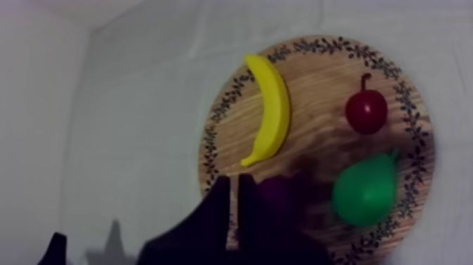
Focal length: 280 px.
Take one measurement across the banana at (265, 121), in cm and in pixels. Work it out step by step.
Physical span ≈ 12.7 cm
Edge pixels: (264, 158), (268, 59)
Span in pixels = √((268 - 264)² + (158 - 59)²) = 99 px
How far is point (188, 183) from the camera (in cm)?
41.0
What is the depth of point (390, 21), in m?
0.304
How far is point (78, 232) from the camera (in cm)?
55.0
